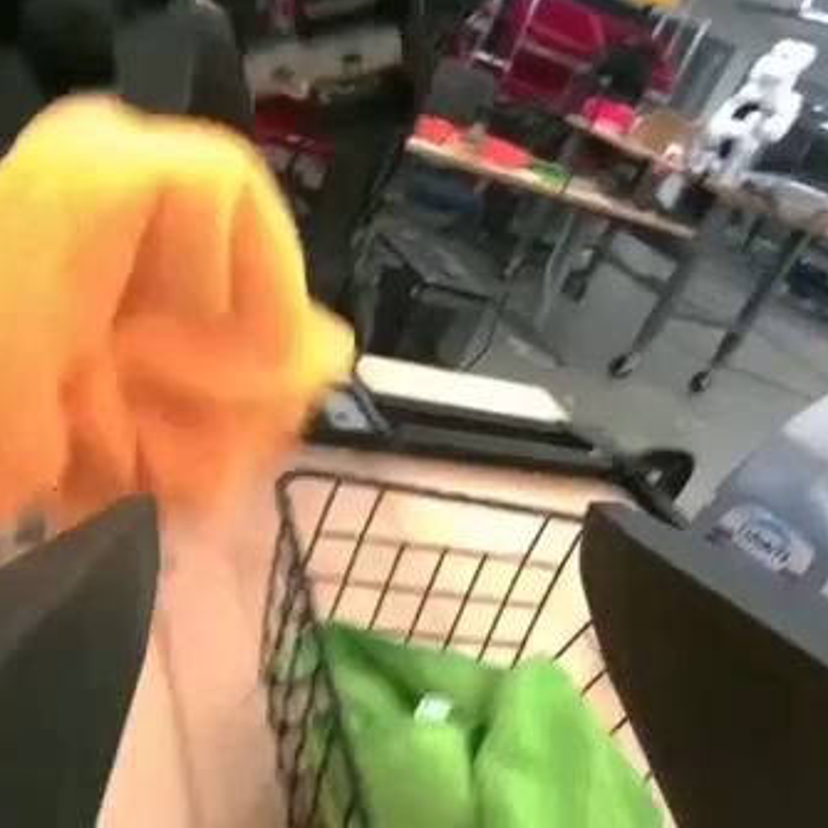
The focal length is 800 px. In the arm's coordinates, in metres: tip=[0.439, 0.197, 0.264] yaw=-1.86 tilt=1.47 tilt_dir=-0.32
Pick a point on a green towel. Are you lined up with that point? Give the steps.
Green towel: at (506, 762)
Where the gripper would land, going straight down: below the picture
Error right in the picture: about 0.118 m
Error up in the picture: about 0.121 m
Picture right, in the arm's axes = (cos(yaw), sin(yaw)) = (cos(-1.86), sin(-1.86)) = (-0.285, -0.958)
Picture up, in the arm's axes = (-sin(yaw), cos(yaw)) = (0.958, -0.285)
Move = error right * picture right + error up * picture up = 0.118 * (-0.285, -0.958) + 0.121 * (0.958, -0.285) = (0.082, -0.148) m
Goal = tip + move = (0.439, 0.197) + (0.082, -0.148) = (0.521, 0.049) m
Distance to move = sqrt(0.082^2 + (-0.148)^2) = 0.169 m
Lined up (within 0.02 m)? 0.169 >= 0.02, so no
